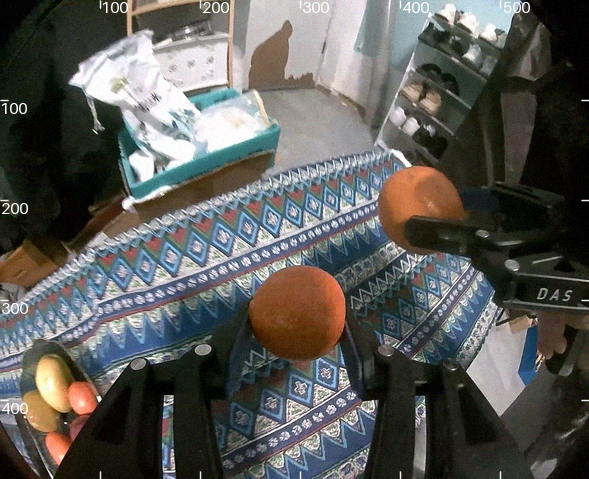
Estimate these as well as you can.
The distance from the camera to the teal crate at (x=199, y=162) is 0.39 metres.
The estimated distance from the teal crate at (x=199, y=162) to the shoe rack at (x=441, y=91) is 1.06 metres.
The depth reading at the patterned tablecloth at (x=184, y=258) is 0.26 metres.
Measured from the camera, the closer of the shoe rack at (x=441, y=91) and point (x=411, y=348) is point (x=411, y=348).
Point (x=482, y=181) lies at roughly 0.57 metres from the camera.
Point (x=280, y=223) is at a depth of 0.31 metres.
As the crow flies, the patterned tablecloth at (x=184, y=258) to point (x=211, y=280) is 0.05 metres.
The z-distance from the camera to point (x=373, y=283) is 0.30 metres.
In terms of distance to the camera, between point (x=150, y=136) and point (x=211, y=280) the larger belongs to point (x=150, y=136).
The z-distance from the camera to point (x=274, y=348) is 0.09 metres.
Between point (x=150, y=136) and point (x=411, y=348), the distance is 0.60 metres.
